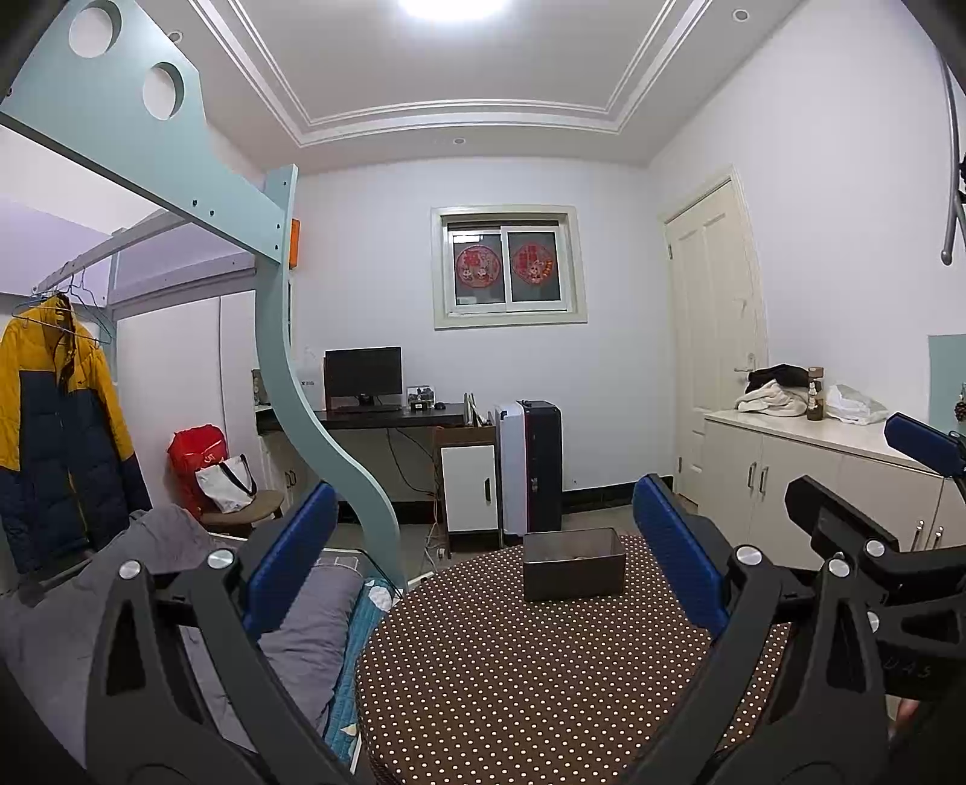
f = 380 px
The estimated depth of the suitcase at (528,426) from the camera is 73.6 in.
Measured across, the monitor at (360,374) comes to 12.5 in.
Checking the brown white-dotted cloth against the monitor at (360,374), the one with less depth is the brown white-dotted cloth.
